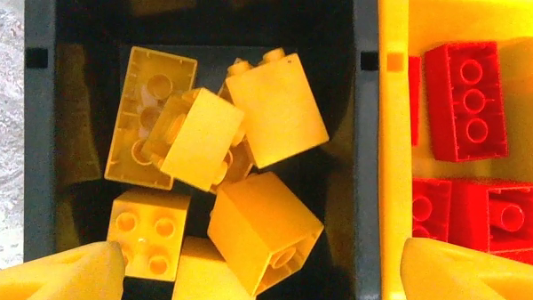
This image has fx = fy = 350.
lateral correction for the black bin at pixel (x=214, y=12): left
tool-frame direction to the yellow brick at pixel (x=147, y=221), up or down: down
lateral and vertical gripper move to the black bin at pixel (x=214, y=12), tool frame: 1.9 cm to the left / 5.3 cm up
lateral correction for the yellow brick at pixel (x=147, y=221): left
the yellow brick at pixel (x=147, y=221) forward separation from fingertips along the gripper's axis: 4.9 cm
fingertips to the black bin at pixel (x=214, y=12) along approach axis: 8.1 cm
